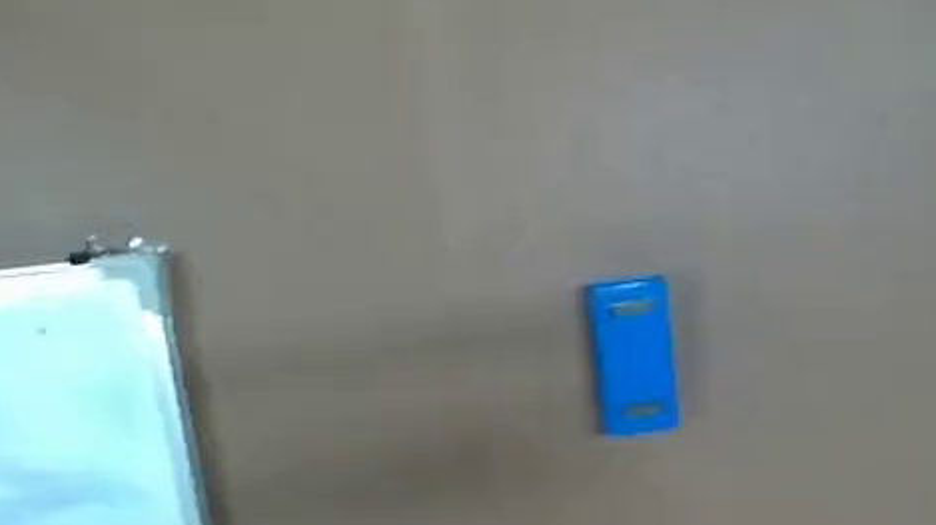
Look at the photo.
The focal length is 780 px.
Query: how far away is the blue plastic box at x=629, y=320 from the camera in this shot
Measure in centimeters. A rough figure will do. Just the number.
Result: 53
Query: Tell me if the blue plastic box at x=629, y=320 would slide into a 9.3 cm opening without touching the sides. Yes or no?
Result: Yes.
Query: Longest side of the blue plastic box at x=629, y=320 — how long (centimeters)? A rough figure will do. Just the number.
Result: 11
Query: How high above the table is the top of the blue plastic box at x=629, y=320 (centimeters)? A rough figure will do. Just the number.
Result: 3
